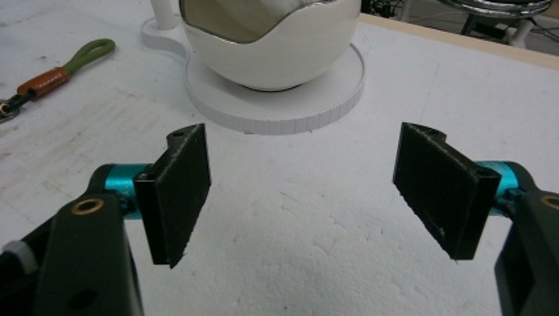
What's the depth to point column 324, row 300?
A. 71 millimeters
B. 145 millimeters
C. 208 millimeters
D. 102 millimeters
B
How far from the camera would you say the bowl seen at column 270, row 45 is?
A. 176 millimeters
B. 96 millimeters
A
What's the range from the camera to point column 512, row 63?
A. 290 millimeters
B. 147 millimeters
C. 74 millimeters
A
How far is point column 481, row 245 from where the picture was taken?
A. 341 millimeters
B. 708 millimeters
C. 79 millimeters
D. 165 millimeters
D
Say whether point column 495, row 52 sits closer to the lens than point column 553, row 183 does.
A. Yes
B. No
B
